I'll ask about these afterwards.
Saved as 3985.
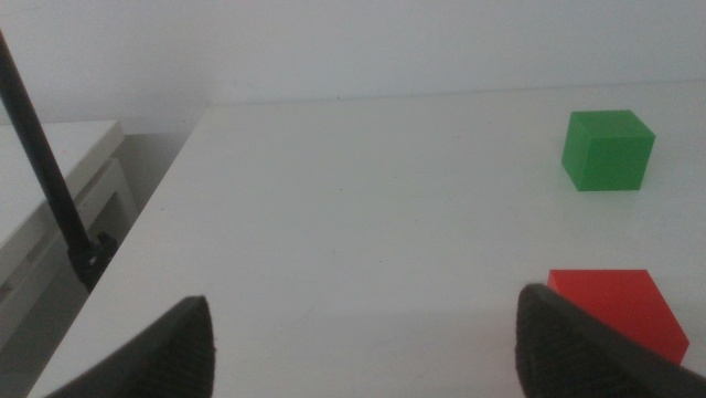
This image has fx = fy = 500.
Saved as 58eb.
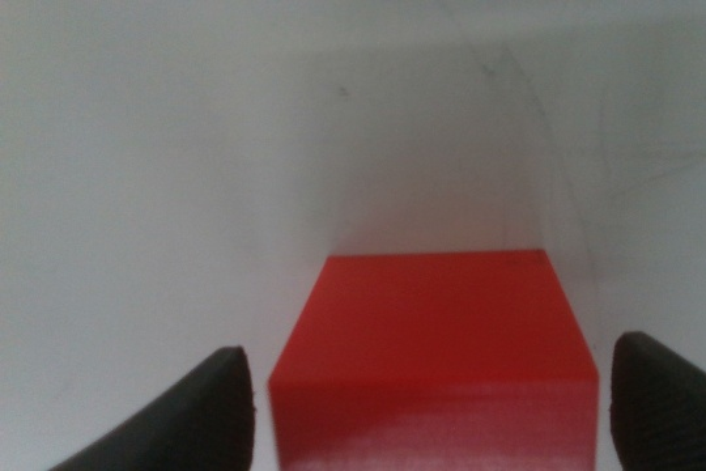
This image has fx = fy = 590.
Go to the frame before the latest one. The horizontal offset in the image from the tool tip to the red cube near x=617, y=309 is 13.2 cm right.
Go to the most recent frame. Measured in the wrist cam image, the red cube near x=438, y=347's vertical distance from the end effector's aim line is 1.4 cm up.
